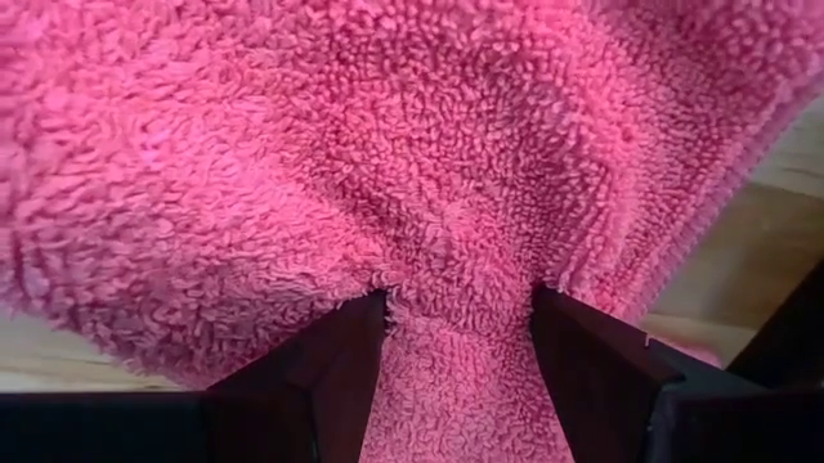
### Work out how far the gripper fingertips are from the cloth at (457, 322). Answer in a sentence.
It's 0.6 centimetres.

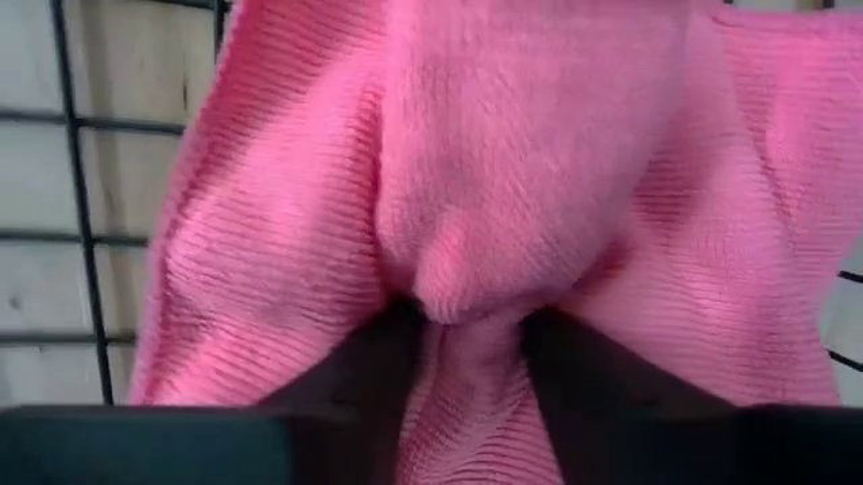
### Work out how far the gripper fingertips are from the pink towel at (459, 317). Answer in a sentence.
It's 2.0 centimetres.

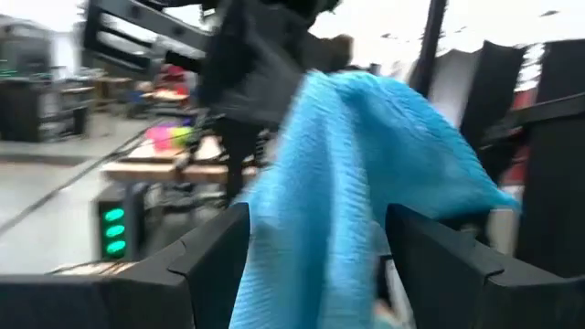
### Work out how far the gripper fingertips are from the hanging towel at (356, 183). Answer in a sentence.
It's 2.0 centimetres.

